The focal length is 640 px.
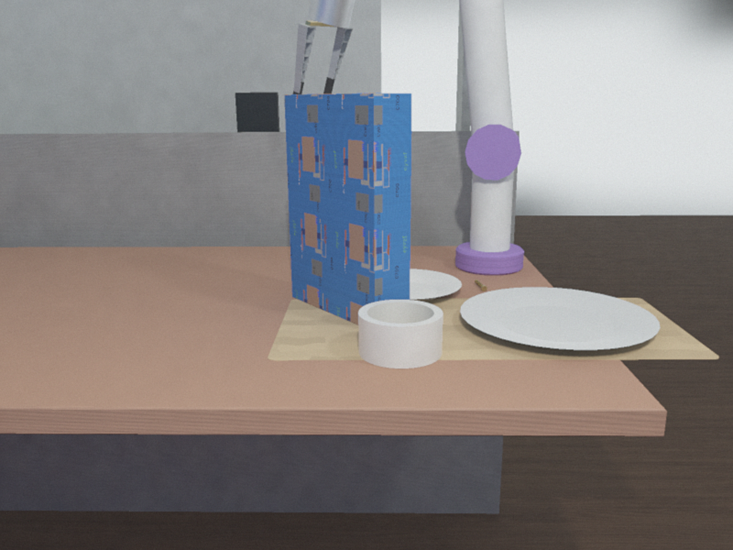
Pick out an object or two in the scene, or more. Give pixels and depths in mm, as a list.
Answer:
- plate [560, 318]: 839 mm
- box [349, 198]: 799 mm

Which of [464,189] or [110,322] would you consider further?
[464,189]

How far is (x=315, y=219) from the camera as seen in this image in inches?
34.11

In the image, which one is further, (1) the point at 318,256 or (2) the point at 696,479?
(2) the point at 696,479

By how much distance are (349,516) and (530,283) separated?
801 millimetres

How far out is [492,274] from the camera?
105.8 centimetres

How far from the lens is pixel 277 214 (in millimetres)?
1340

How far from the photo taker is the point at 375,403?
0.618m

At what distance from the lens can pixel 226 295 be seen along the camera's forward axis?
964 millimetres

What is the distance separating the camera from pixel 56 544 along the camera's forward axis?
55.99 inches

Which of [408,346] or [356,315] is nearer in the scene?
[408,346]

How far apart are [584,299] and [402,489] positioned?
0.799m

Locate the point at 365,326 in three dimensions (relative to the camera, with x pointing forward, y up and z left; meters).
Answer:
(0.708, -0.057, 0.002)

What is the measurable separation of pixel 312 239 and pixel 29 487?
1.114m

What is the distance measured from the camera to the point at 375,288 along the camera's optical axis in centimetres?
79.0

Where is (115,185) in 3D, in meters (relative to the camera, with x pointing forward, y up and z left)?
(1.331, 0.184, 0.517)

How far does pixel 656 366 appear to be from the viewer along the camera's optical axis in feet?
7.679

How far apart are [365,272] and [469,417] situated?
255 mm
